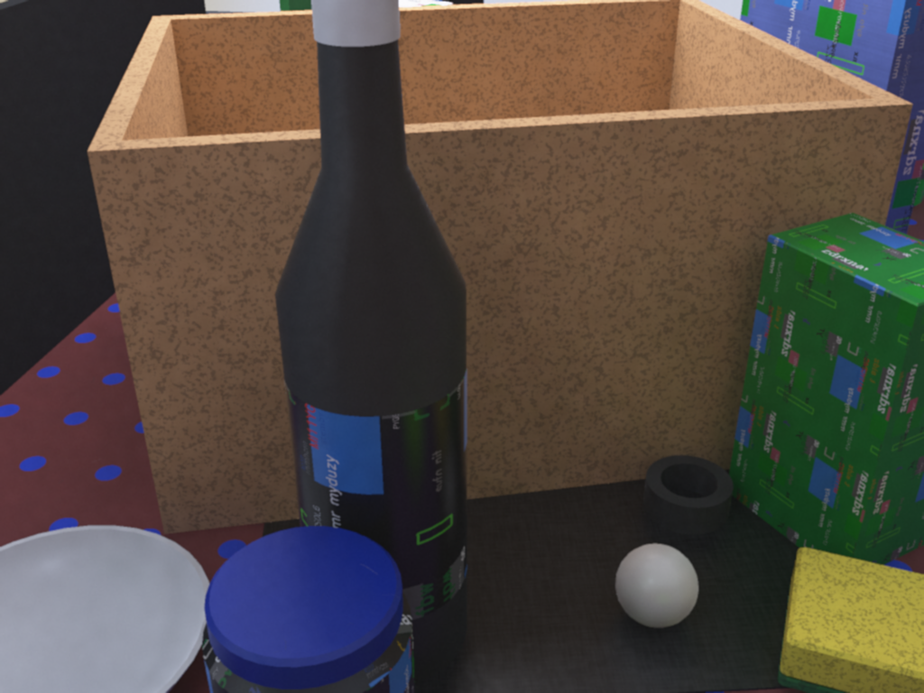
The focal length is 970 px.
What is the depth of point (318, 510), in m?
0.407
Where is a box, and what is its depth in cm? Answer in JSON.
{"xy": [836, 391], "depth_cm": 47.7}
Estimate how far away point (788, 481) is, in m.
0.524
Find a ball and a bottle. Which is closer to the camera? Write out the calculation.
Ball: pixel (657, 586), depth ≈ 45.8 cm
Bottle: pixel (378, 336), depth ≈ 35.7 cm
Compare the depths: 35.7 < 45.8
Closer to the camera: bottle
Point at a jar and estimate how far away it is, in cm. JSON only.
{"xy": [309, 617], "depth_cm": 34.9}
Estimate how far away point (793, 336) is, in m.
0.493
